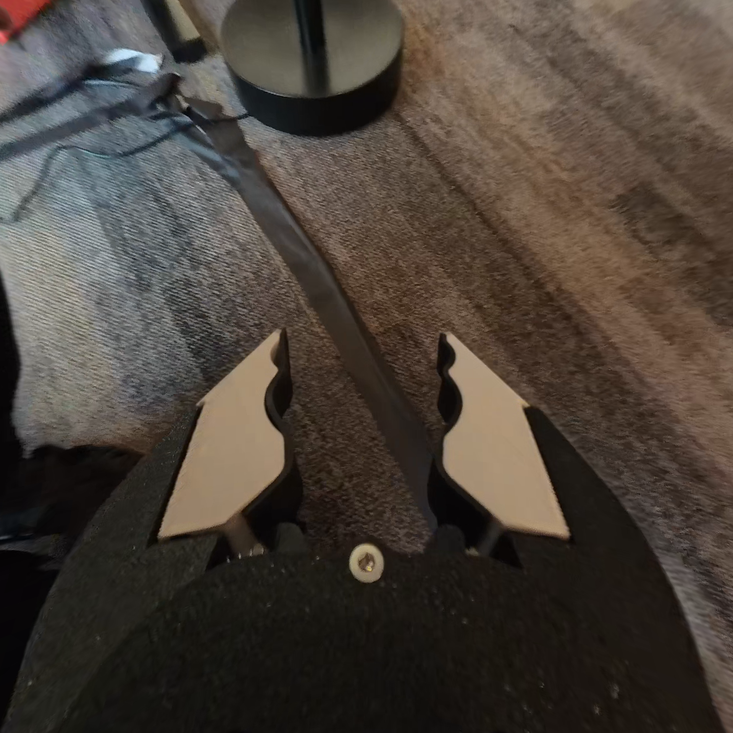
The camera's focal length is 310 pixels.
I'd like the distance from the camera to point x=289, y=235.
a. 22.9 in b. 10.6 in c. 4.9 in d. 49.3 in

a. 22.9 in

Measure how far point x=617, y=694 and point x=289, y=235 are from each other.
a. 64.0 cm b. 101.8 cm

a. 64.0 cm

